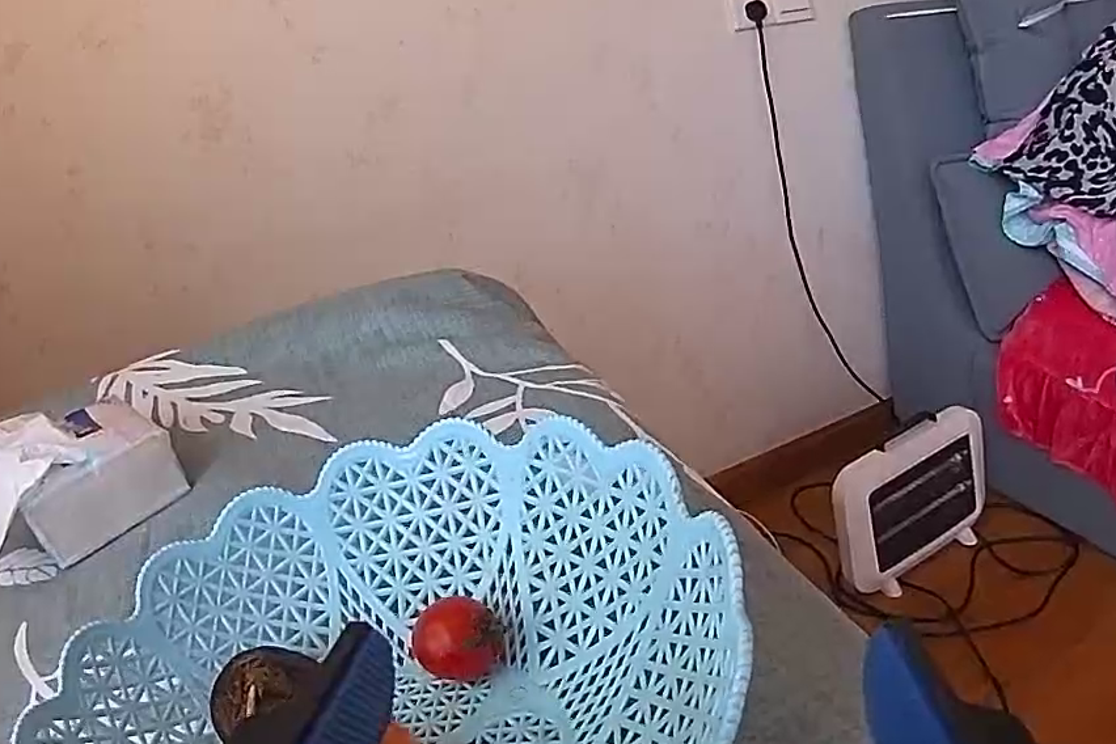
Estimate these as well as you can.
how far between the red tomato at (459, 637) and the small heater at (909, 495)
113.7 cm
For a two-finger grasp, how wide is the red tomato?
2.8 cm
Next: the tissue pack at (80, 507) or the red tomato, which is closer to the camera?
the red tomato
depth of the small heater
124.4 cm
